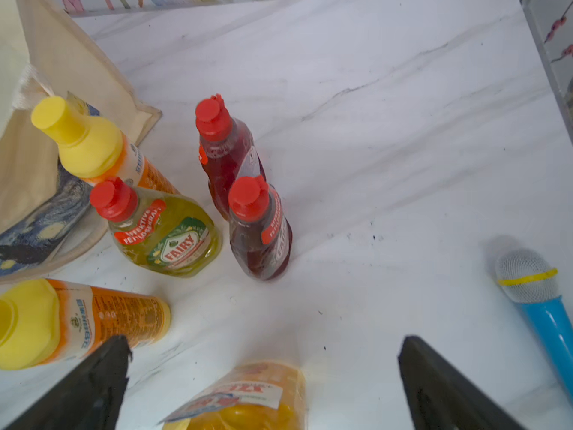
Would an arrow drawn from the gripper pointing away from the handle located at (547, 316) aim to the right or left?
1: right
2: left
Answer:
2
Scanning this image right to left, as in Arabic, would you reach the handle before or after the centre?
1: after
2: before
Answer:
2
